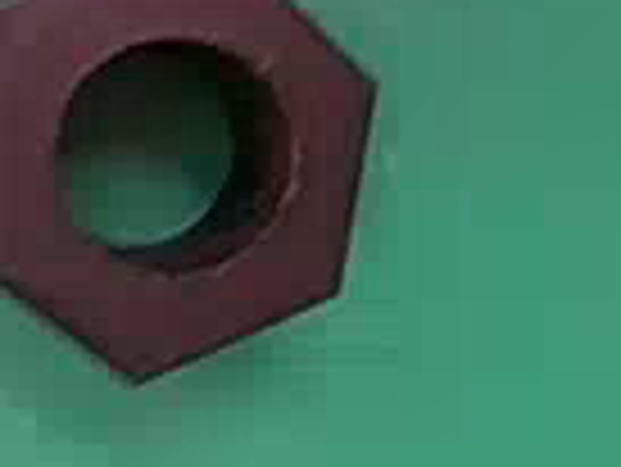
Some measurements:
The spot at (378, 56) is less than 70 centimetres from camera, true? Yes.
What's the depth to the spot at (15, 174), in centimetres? The spot at (15, 174) lies at roughly 20.2 centimetres from the camera.
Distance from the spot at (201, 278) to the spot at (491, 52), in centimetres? The spot at (491, 52) and the spot at (201, 278) sit about 12.5 centimetres from each other.
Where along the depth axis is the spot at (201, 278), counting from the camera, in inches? The spot at (201, 278) sits 8.6 inches from the camera.
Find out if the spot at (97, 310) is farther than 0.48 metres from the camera No.
